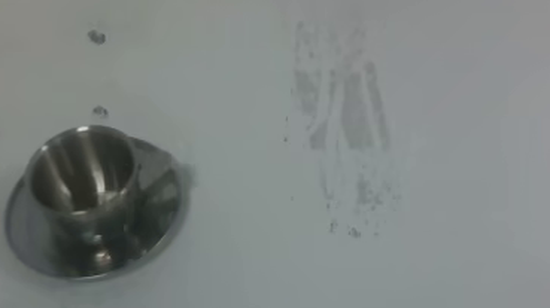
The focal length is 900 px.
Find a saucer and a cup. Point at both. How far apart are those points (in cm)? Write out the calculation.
Saucer: at (57, 258), depth ≈ 44.8 cm
Cup: at (81, 179), depth ≈ 46.0 cm
Offset in the image plane ≈ 4.1 cm
Depth offset = 46.0 − 44.8 = 1.2 cm
Distance = √(offset in the image plane² + depth offset²) = √(4.1² + 1.2²) = 4.3 cm
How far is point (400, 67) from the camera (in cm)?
50.7
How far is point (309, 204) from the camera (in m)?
0.46
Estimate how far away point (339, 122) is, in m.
0.49
